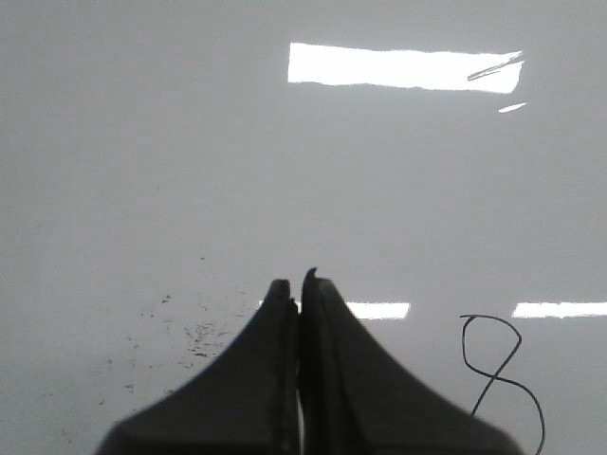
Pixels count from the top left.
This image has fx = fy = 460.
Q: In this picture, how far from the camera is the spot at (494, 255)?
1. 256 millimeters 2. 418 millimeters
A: 2
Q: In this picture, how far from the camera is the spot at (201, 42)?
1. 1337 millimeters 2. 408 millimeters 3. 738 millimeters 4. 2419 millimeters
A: 2
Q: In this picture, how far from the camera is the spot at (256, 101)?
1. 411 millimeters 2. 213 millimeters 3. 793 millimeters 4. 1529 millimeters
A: 1
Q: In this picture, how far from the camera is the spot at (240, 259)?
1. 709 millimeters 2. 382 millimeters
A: 2
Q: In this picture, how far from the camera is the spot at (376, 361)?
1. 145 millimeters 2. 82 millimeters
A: 2
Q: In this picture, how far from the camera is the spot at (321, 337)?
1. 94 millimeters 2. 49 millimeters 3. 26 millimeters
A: 1
